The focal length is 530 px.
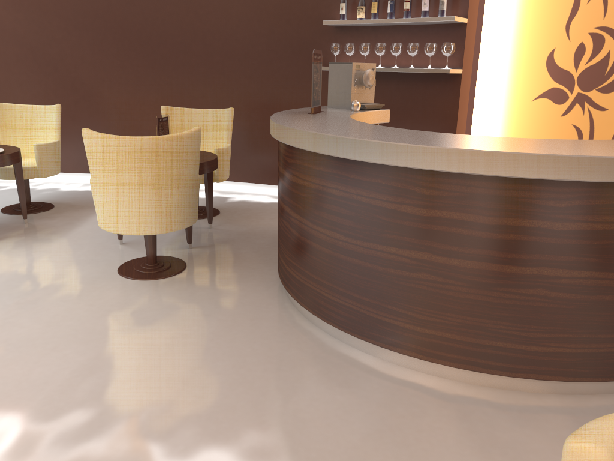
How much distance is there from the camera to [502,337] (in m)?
2.35

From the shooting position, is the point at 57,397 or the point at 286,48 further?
the point at 286,48

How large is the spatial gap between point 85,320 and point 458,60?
147 inches

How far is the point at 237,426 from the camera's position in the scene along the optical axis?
216 centimetres

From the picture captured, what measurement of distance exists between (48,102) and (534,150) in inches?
232

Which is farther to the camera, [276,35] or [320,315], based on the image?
[276,35]

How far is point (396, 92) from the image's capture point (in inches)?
204

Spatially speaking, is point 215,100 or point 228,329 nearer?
point 228,329

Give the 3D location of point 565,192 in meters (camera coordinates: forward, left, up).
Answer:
(2.12, -1.03, 0.15)

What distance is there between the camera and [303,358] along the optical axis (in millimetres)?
2677

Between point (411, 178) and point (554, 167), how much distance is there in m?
0.57

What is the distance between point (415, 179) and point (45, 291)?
2.48m

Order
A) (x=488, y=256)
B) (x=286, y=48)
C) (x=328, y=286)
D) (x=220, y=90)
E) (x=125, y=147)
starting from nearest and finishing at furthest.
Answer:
(x=488, y=256) < (x=328, y=286) < (x=125, y=147) < (x=286, y=48) < (x=220, y=90)

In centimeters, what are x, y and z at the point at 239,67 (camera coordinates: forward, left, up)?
(584, 74, 179)

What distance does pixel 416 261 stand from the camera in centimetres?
241

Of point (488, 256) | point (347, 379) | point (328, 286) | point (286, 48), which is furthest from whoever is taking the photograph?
point (286, 48)

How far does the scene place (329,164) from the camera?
103 inches

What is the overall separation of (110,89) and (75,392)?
4.68 metres

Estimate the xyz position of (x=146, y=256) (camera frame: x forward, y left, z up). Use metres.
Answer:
(4.06, 1.23, -0.19)

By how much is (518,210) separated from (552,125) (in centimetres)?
328

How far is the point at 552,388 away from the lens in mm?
2416

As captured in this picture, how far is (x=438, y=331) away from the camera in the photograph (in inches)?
96.2

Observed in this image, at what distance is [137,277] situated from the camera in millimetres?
3623
